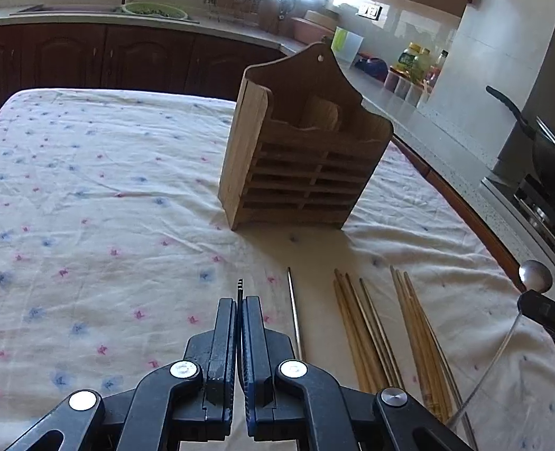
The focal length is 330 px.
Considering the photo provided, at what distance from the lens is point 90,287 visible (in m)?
0.206

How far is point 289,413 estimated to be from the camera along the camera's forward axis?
7.4 centimetres

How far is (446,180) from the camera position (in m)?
0.604

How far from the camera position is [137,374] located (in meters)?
0.175

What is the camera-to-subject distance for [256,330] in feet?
0.348

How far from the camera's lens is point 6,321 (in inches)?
6.13

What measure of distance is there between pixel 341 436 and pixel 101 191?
305 mm

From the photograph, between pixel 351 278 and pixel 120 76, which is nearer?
pixel 351 278

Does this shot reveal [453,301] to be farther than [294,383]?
Yes

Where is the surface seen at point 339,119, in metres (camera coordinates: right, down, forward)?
(0.055, -0.091, 0.270)

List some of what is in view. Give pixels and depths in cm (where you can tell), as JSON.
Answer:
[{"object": "flowered white cloth", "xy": [66, 220], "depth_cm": 24.3}, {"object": "metal chopstick", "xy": [294, 310], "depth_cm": 26.2}, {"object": "wooden utensil holder", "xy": [304, 152], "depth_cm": 28.3}, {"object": "sink", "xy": [79, 9]}]

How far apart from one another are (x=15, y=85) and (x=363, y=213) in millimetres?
1334

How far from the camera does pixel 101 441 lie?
0.058 metres

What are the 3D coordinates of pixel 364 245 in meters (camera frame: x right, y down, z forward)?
(0.102, 0.022, 0.369)

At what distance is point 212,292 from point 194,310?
0.023m

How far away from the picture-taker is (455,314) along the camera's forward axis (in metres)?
0.331

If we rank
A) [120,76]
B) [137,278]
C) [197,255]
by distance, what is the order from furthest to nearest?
[120,76], [197,255], [137,278]

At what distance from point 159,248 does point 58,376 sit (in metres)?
0.137
